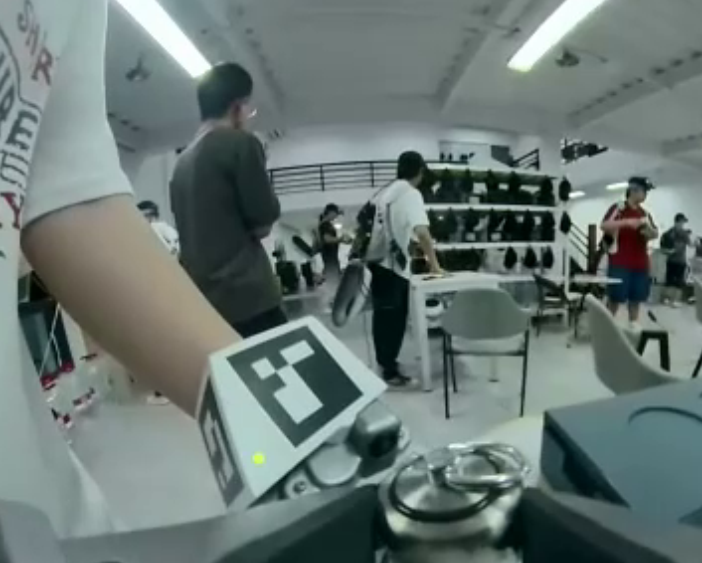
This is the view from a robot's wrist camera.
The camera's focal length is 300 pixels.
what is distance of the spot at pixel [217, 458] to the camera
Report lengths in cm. Maybe 13.5 centimetres.
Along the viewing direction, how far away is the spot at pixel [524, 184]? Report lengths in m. Depth: 3.102 metres.
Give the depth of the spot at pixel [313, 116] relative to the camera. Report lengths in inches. Roughly 148.5 inches from the viewpoint.
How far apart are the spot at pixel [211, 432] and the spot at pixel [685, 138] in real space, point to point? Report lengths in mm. Close to 6077 millimetres.
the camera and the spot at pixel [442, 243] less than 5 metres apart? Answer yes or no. Yes.
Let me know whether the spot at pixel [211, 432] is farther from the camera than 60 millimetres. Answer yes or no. Yes.
